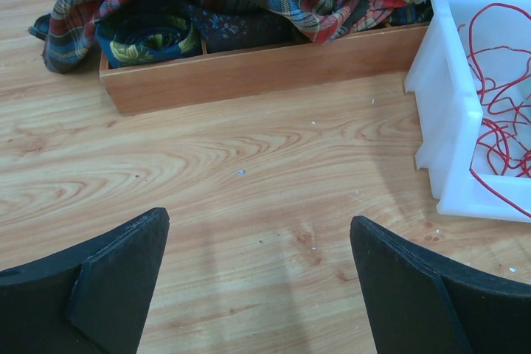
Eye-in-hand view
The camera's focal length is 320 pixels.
Operator: From the jaws, how far left or right is the white bin at (440,81)?
A) right by 0.136 meters
B) left by 0.136 meters
Robot: A
Operator: How much approach distance remains between the fingertips and the white bin at (440,81)?
A) 0.036 meters
B) 0.069 meters
C) 0.019 meters
D) 0.134 meters
Robot: D
